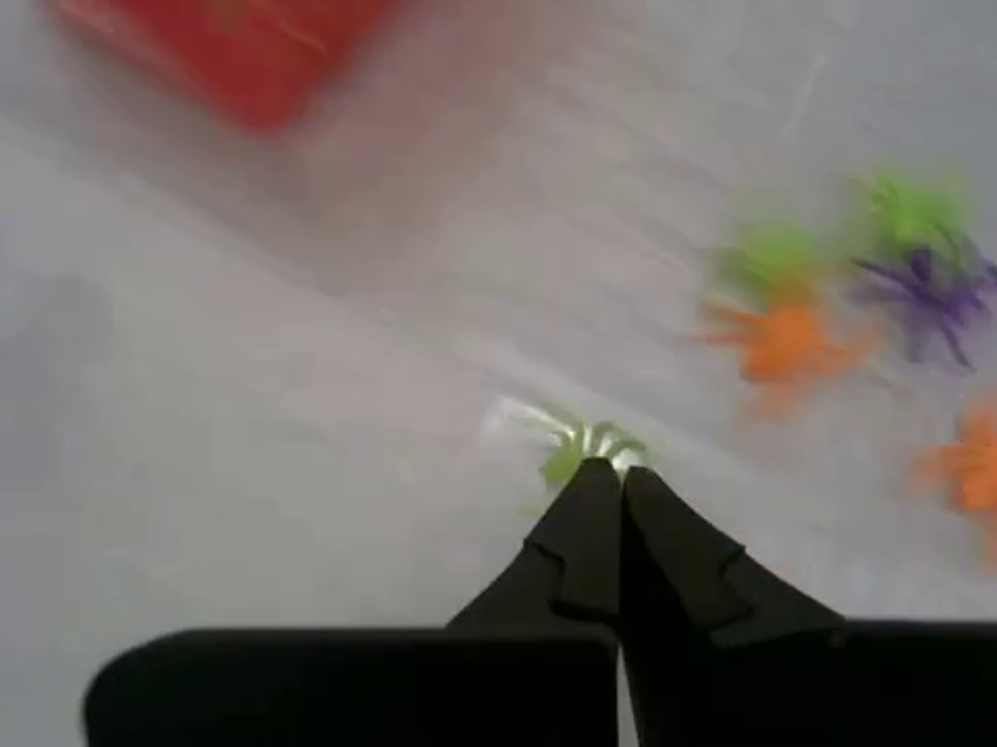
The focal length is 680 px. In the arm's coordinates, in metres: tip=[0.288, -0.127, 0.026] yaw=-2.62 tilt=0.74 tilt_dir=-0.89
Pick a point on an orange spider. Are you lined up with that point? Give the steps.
Orange spider: at (782, 343)
Where the gripper would land, going straight down: (630, 506)
Offset right in the image: about 0.030 m
Offset up in the image: about 0.031 m
Image right, in the arm's axes = (cos(yaw), sin(yaw)) = (cos(-2.62), sin(-2.62)) = (-0.867, -0.498)
Image up, in the arm's axes = (-sin(yaw), cos(yaw)) = (0.498, -0.867)
Move = offset right * image right + offset up * image up = 0.030 * (-0.867, -0.498) + 0.031 * (0.498, -0.867) = (-0.011, -0.042) m
New position = tip + move = (0.288, -0.127) + (-0.011, -0.042) = (0.277, -0.169) m
Length of the move = sqrt((-0.011)^2 + (-0.042)^2) = 0.043 m
Lined up (within 0.02 m)? 0.043 >= 0.02, so no
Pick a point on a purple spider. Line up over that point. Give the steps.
Purple spider: at (941, 289)
Where the gripper would land, going straight down: (630, 506)
Offset right in the image: about 0.062 m
Offset up in the image: about 0.042 m
Image right, in the arm's axes = (cos(yaw), sin(yaw)) = (cos(-2.62), sin(-2.62)) = (-0.867, -0.498)
Image up, in the arm's axes = (-sin(yaw), cos(yaw)) = (0.498, -0.867)
Move = offset right * image right + offset up * image up = 0.062 * (-0.867, -0.498) + 0.042 * (0.498, -0.867) = (-0.033, -0.067) m
New position = tip + move = (0.288, -0.127) + (-0.033, -0.067) = (0.255, -0.194) m
Length of the move = sqrt((-0.033)^2 + (-0.067)^2) = 0.075 m
Lined up before moving (within 0.02 m)? 0.075 >= 0.02, so no
